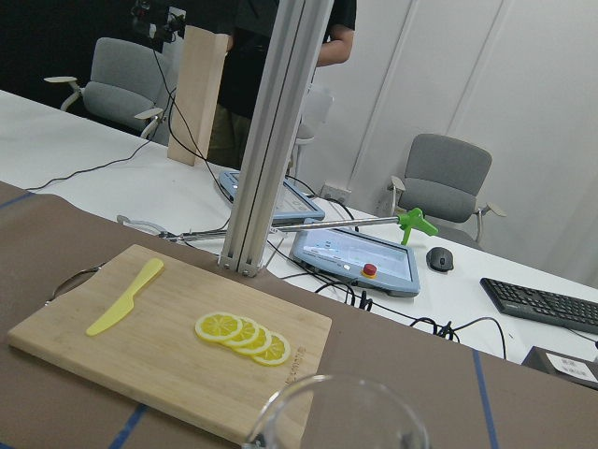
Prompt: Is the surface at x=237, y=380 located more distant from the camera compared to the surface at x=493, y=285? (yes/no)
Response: No

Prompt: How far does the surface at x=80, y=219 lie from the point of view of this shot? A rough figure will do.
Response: 729 millimetres

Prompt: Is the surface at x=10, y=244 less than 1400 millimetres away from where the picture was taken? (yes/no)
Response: Yes

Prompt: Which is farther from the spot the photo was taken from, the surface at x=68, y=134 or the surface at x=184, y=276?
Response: The surface at x=68, y=134

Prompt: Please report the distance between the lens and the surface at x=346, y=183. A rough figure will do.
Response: 2635 millimetres

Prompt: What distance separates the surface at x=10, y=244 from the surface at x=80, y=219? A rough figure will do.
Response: 122 millimetres

